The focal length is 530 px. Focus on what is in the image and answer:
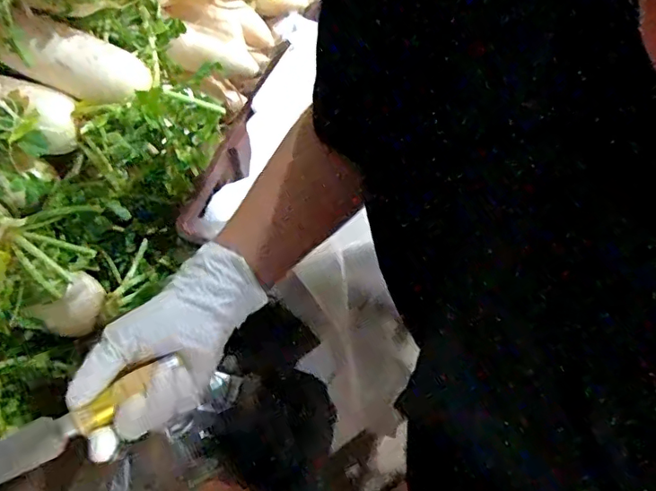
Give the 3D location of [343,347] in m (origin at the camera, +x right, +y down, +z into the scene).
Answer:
(0.011, 0.099, 0.535)

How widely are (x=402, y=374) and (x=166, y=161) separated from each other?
0.353m

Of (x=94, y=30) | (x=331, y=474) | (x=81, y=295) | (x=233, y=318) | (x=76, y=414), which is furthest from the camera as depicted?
(x=94, y=30)

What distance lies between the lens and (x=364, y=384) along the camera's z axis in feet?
1.726

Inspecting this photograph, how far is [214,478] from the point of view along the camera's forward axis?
47.5cm

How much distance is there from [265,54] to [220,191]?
1.429 ft

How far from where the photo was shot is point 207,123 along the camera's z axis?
1.883 ft

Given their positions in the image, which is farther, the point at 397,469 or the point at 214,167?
the point at 214,167

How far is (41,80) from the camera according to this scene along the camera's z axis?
0.504 meters

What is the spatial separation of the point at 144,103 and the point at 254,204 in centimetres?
16.8

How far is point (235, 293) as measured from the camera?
1.372ft

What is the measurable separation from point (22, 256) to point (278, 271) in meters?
0.275

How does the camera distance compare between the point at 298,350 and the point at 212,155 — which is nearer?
the point at 298,350

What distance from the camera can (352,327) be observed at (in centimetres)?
53.9

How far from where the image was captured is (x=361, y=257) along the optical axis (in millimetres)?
541

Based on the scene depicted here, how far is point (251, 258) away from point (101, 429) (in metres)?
0.166

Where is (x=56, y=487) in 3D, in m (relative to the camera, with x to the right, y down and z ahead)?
(-0.316, 0.282, 0.595)

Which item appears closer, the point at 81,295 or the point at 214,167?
the point at 81,295

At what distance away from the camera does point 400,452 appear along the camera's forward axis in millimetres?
499

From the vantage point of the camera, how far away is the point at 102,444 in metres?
0.357

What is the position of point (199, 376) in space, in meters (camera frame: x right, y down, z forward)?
(-0.100, 0.101, 0.405)

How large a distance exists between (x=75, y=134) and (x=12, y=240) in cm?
12.7

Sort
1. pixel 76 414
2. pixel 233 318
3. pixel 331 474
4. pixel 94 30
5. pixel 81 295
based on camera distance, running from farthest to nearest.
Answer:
pixel 94 30 > pixel 81 295 > pixel 331 474 > pixel 233 318 > pixel 76 414
